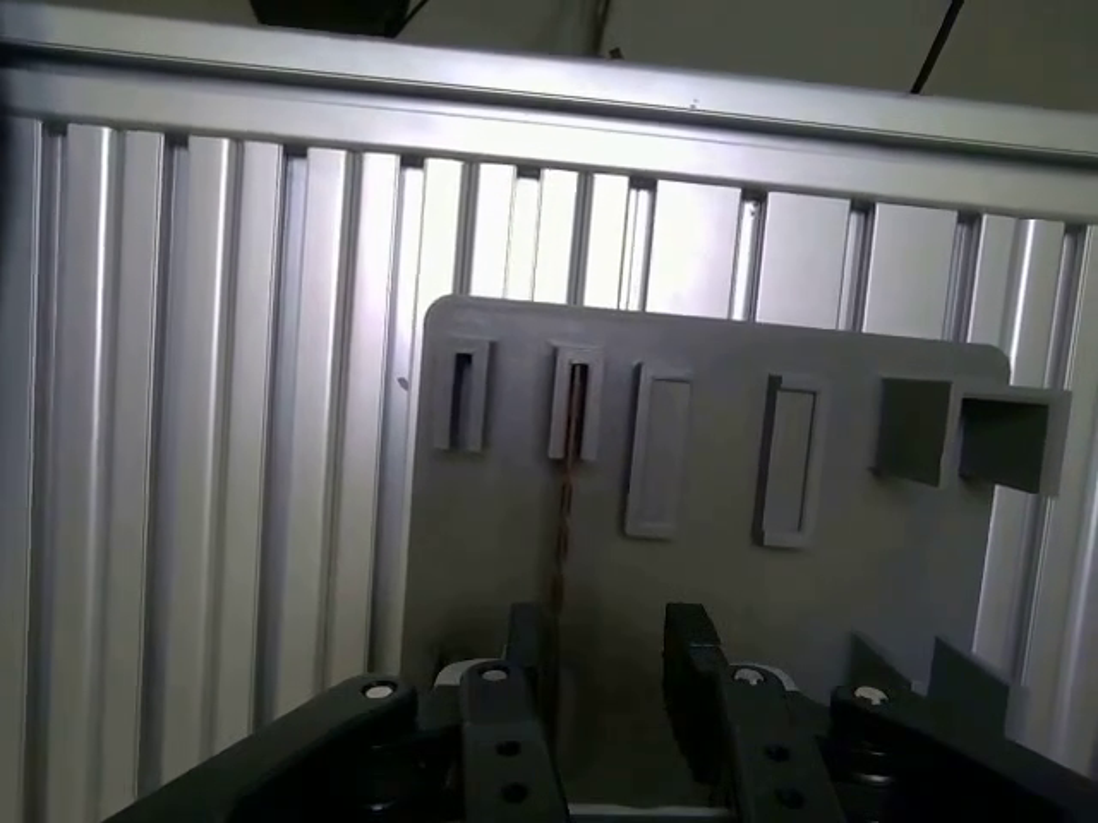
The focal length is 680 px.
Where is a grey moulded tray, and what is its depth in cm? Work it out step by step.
Position in the image: (786, 479)
Endpoints: (411, 538), (978, 589)
Size in pixels = √((978 − 411)² + (589 − 538)²) = 569 px
Actual size ≈ 20.6 cm
Distance from the camera = focal length × actual size / size in pixels = 680 × 20.6 / 569 = 24.6 cm
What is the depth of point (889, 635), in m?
0.244
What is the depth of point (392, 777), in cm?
10.1
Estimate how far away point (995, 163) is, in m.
0.240
